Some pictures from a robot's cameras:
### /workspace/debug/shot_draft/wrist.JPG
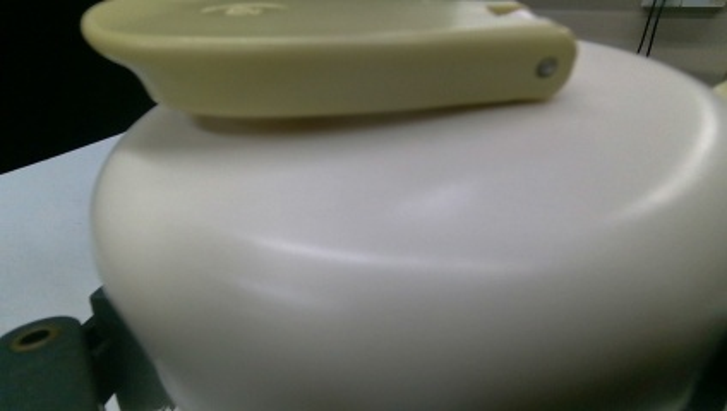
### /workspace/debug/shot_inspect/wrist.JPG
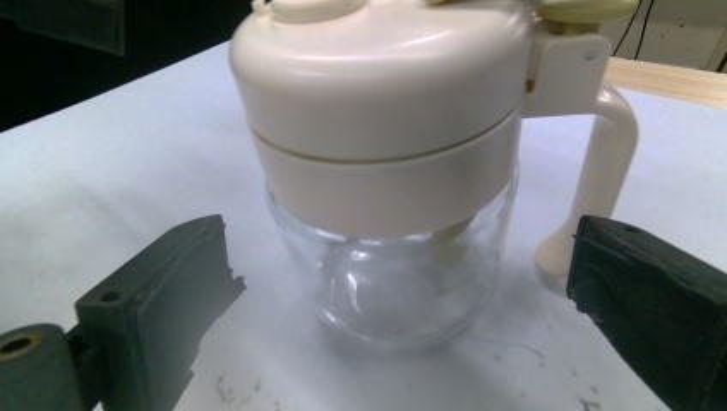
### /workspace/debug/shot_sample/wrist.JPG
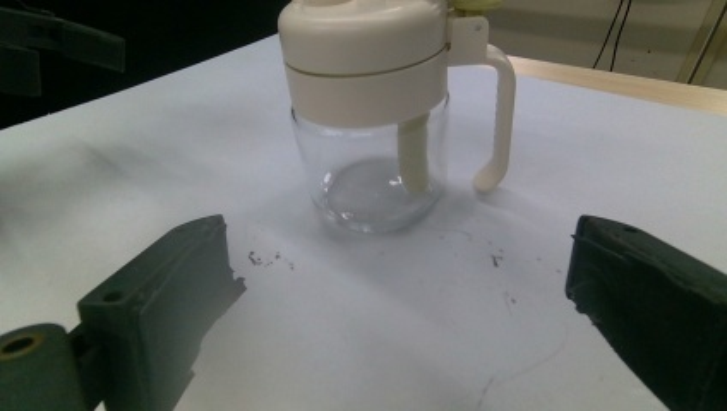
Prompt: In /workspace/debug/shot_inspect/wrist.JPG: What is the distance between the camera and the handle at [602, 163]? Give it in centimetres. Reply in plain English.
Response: It's 11.6 cm away.

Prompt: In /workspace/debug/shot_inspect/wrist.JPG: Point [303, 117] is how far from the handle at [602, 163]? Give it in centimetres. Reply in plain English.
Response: Around 9.6 cm.

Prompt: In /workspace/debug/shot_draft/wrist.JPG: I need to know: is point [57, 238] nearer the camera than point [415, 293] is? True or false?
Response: False

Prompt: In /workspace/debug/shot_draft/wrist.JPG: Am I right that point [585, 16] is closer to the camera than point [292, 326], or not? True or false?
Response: False

